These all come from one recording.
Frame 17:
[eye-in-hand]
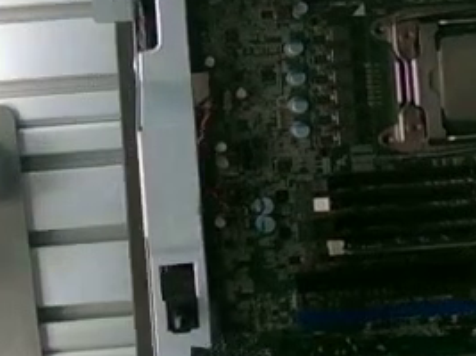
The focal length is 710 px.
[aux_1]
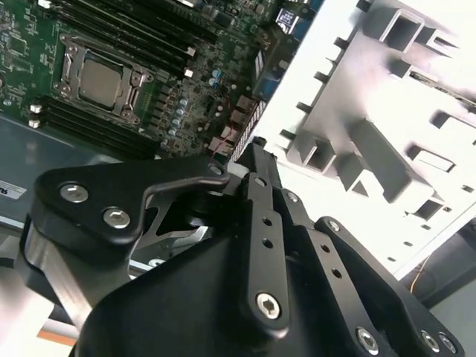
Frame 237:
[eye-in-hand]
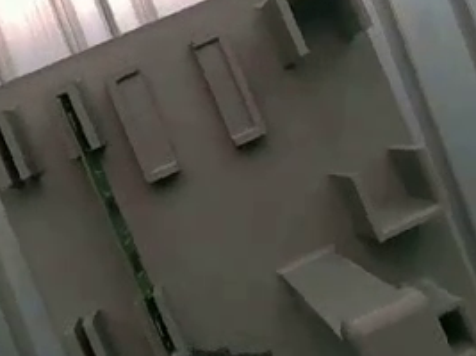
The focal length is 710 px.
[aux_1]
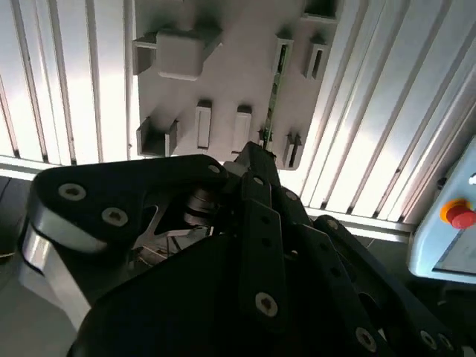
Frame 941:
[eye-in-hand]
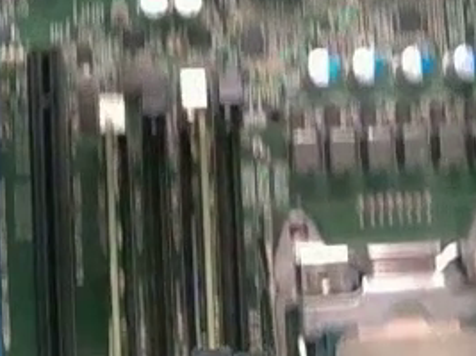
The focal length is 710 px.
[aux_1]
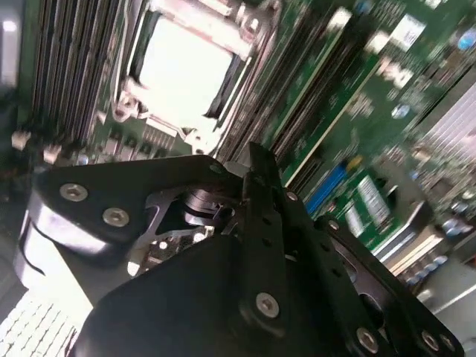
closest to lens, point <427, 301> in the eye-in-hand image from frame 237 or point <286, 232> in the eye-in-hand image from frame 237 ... Point <427, 301> in the eye-in-hand image from frame 237
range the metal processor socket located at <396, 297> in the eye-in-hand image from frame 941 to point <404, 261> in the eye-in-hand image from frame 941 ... 0.010 m
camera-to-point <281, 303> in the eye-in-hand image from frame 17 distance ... 0.363 m
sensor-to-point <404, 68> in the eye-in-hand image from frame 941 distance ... 0.197 m
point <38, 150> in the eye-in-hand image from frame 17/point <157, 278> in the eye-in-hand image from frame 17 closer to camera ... Point <157, 278> in the eye-in-hand image from frame 17
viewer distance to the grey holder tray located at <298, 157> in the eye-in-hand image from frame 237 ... 0.367 m
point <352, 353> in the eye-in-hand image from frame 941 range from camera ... 0.198 m
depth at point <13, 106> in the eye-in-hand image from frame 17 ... 0.363 m
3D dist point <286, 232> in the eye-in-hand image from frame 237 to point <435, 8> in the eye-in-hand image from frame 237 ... 0.144 m
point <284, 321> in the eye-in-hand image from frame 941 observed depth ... 0.200 m
